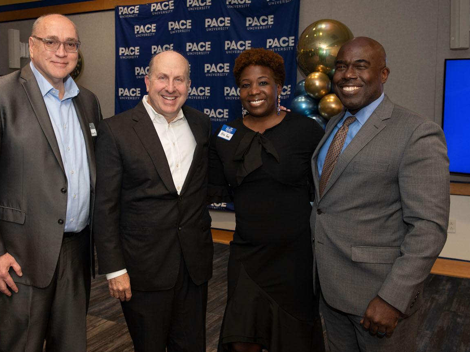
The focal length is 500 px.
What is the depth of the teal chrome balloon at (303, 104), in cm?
440.2
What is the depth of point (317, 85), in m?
4.29
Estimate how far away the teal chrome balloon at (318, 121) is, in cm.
435.2
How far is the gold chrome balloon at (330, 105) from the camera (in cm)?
422.3
